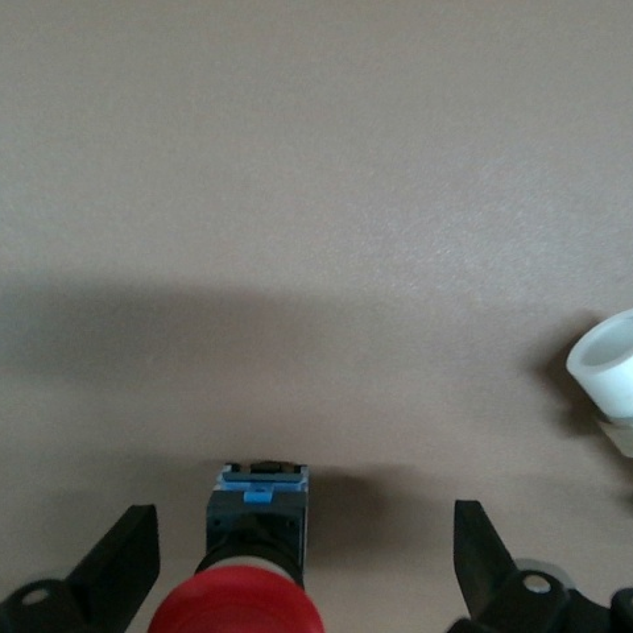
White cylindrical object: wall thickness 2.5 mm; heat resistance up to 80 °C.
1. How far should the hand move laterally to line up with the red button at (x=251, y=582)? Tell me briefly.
Roughly 9 millimeters left.
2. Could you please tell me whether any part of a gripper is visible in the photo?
Yes, black gripper fingers are visible.
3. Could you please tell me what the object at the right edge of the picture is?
A white, hollow cylindrical object
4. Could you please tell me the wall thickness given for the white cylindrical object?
The wall thickness given for it is 2.5 mm.
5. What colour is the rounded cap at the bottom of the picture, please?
The rounded cap is red.
